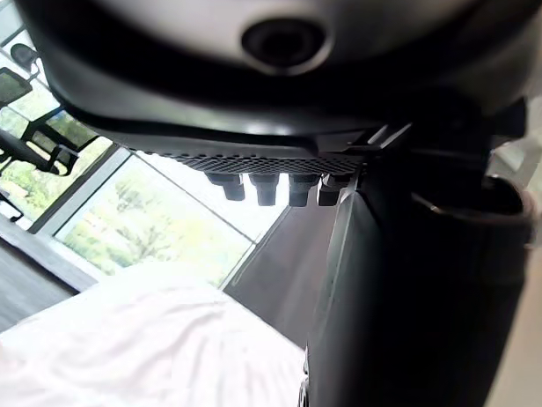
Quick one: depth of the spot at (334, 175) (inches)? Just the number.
3.8
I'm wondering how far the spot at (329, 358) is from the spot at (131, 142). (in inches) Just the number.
2.8
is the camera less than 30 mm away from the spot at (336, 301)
nope
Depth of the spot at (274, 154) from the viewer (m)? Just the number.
0.071
